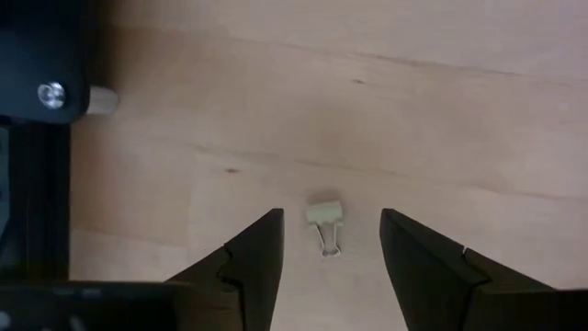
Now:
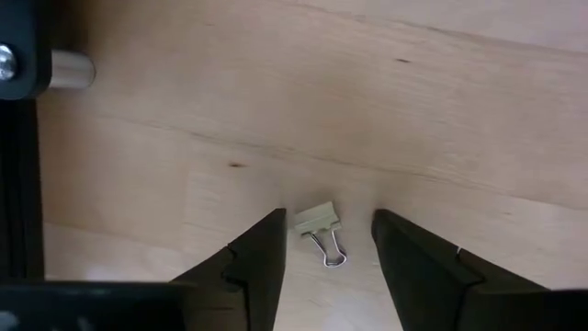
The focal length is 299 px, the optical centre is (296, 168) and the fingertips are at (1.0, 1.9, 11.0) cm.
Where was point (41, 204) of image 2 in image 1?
[70, 213]
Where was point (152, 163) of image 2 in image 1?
[162, 172]
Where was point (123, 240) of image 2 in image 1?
[135, 240]
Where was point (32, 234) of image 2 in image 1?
[62, 238]
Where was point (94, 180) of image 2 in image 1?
[114, 189]
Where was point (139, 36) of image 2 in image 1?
[154, 73]
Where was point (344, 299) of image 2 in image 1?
[342, 284]
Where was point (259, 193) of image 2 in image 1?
[254, 193]
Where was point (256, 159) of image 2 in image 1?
[249, 165]
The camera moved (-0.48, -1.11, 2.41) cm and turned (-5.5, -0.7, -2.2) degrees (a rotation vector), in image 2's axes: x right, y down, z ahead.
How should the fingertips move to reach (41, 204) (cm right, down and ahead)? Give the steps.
Same point in image 1: (70, 213)
Lens distortion: small
With the camera's turn undone = (70, 213) rotated by (5.5, 0.7, 2.2) degrees = (77, 175)
Parallax in x = 77 − 41 = 36 px
Pixels from centre = 77 − 296 = -219 px
Depth = (focal length × move right − pixels from centre × move ahead) ÷ parallax = (299 × (-0.48) − (-219) × 2.41) ÷ 36 = (-143.52 − (-527.79)) ÷ 36 = 384.27 ÷ 36 = 10.7 cm
Right of the camera ≈ -9.3 cm
Down from the camera ≈ 1.3 cm
From the fingertips = (right, down, depth) − fingertips = (-9.3, 1.3, 10.7) − (1.0, 1.9, 11.0) = (-10.3, -0.6, -0.3) cm
Would closing now pinch that exact spot? no
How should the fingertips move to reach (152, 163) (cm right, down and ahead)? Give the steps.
Same point in image 1: (162, 172)
Lens distortion: small
With the camera's turn undone = (162, 172) rotated by (5.5, 0.7, 2.2) degrees = (166, 138)
Parallax in y = 138 − 163 = -25 px
Pixels from centre = 138 − 168 = -30 px
Depth = (focal length × move down − pixels from centre × move ahead) ÷ parallax = (299 × (-1.11) − (-30) × 2.41) ÷ (-25) = (-331.89 − (-72.3)) ÷ (-25) = -259.59 ÷ (-25) = 10.4 cm
Right of the camera = (x − centre x) × depth ÷ focal length = (152 − 296) × 10.4 ÷ 299 = -5.0 cm
Down from the camera = (y − centre y) × depth ÷ focal length = (163 − 168) × 10.4 ÷ 299 = -0.2 cm
From the fingertips = (right, down, depth) − fingertips = (-5.0, -0.2, 10.4) − (1.0, 1.9, 11.0) = (-6.0, -2.1, -0.6) cm
Would closing now pinch that exact spot? no
